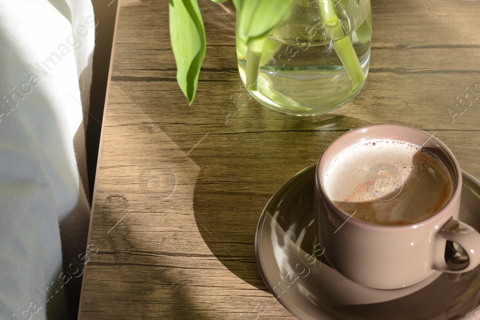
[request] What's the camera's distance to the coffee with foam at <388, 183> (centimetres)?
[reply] 58.4 cm
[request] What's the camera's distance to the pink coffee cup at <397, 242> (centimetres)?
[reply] 54.6 cm
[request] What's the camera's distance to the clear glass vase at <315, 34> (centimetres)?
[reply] 67.0 cm
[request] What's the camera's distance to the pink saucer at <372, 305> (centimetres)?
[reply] 58.9 cm
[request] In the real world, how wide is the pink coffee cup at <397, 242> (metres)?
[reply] 0.090 m
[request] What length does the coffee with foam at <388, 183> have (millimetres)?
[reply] 75 mm
